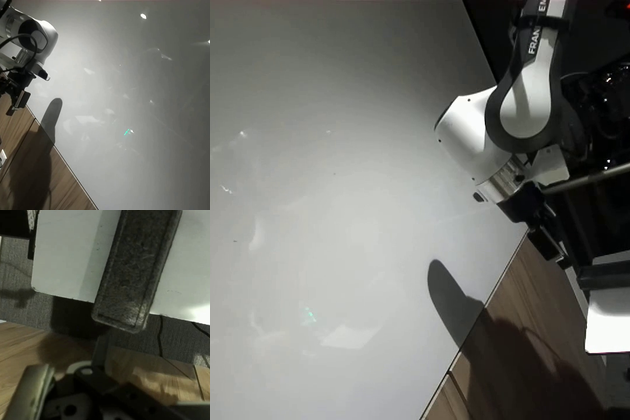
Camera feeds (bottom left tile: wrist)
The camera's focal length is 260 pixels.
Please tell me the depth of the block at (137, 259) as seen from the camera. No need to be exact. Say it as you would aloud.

Twenty-five centimetres.

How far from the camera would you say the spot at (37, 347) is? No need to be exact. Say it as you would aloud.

One hundred five centimetres.

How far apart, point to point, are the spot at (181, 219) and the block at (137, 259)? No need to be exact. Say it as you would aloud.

Six centimetres.

